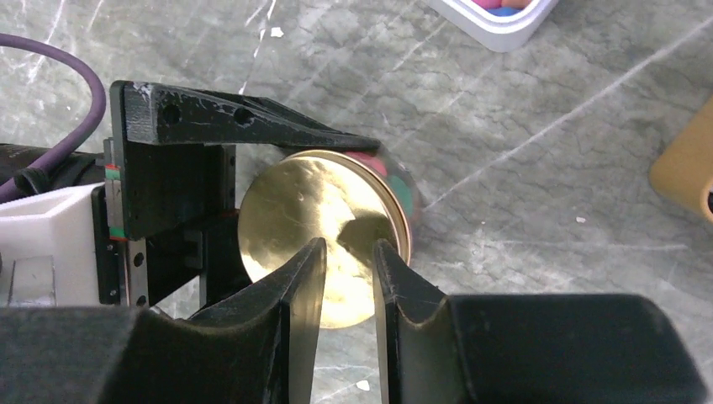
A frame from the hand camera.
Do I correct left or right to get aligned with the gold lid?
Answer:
left
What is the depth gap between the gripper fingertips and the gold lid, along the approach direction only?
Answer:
2.2cm
